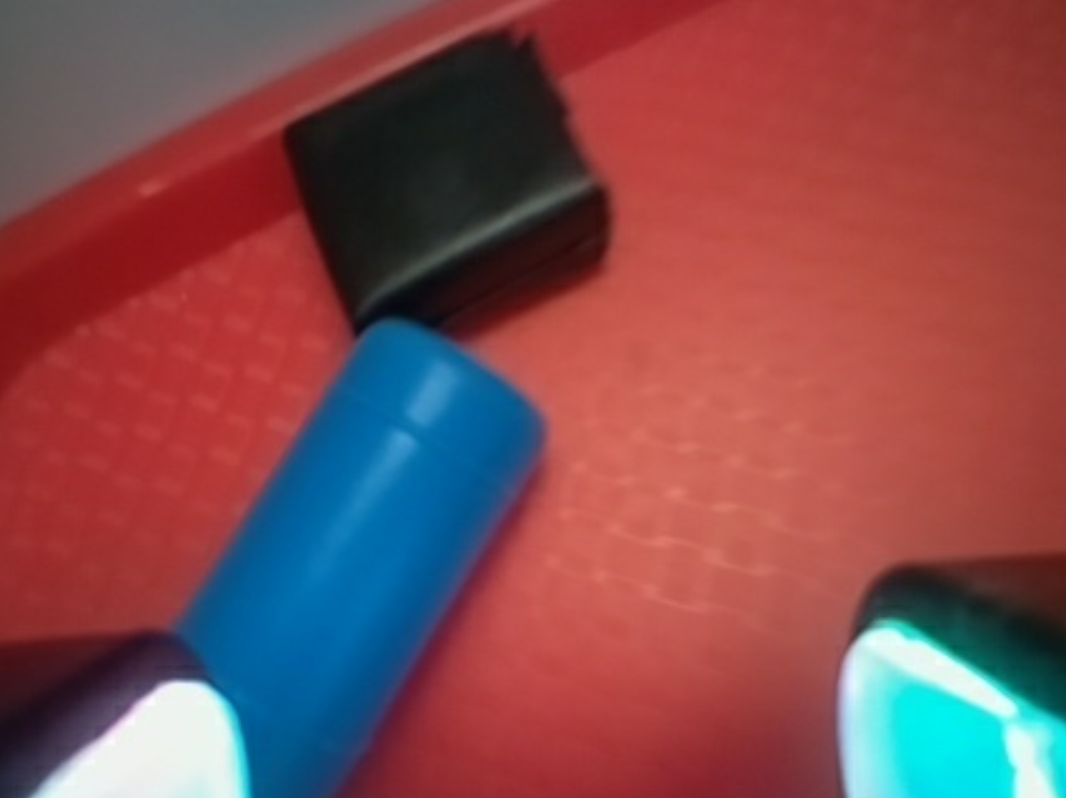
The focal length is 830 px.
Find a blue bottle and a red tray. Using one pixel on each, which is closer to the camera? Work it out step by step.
Blue bottle: at (341, 571), depth ≈ 11.5 cm
Red tray: at (1004, 246), depth ≈ 15.0 cm
Depths: 11.5 < 15.0
Closer to the camera: blue bottle
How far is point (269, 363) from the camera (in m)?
0.151
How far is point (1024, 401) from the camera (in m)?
0.142
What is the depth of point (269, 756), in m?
0.112
